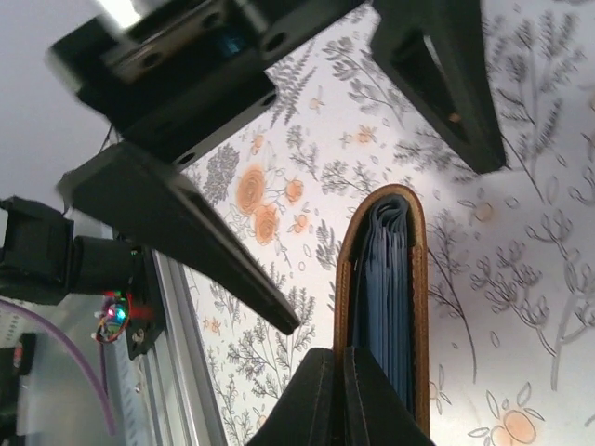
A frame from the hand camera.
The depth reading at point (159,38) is 10.9 cm.
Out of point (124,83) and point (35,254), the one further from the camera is point (35,254).
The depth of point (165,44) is 11.2 cm.
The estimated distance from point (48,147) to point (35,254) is 35.8 cm.
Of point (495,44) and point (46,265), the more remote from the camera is point (46,265).
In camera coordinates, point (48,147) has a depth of 66.8 cm.
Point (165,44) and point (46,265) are 34.5 cm apart.
